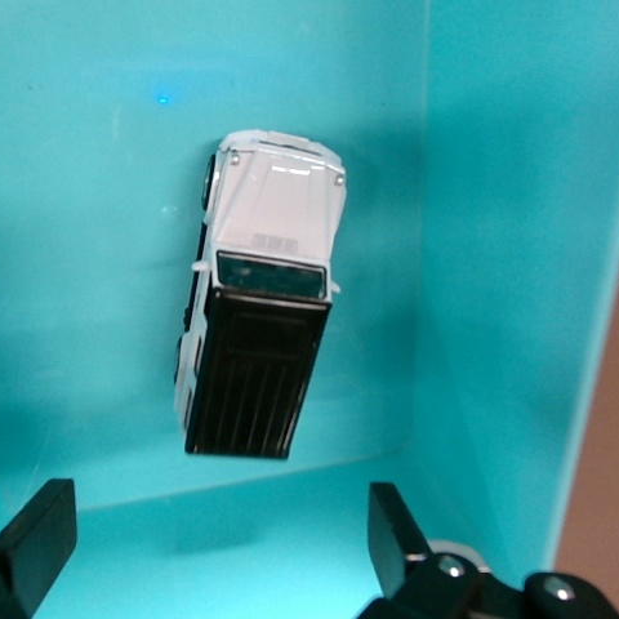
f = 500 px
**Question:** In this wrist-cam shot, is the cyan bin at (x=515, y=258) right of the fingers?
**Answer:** yes

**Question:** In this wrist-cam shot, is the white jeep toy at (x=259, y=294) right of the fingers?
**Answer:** yes

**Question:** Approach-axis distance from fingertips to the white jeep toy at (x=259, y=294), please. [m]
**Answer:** Roughly 0.009 metres ahead of the tips.

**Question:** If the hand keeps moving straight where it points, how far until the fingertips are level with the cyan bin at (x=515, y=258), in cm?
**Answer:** 0.9 centimetres or so.

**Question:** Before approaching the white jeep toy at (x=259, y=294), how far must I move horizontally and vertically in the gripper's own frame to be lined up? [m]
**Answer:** Move the gripper 0.011 metres right and 0.065 metres up.

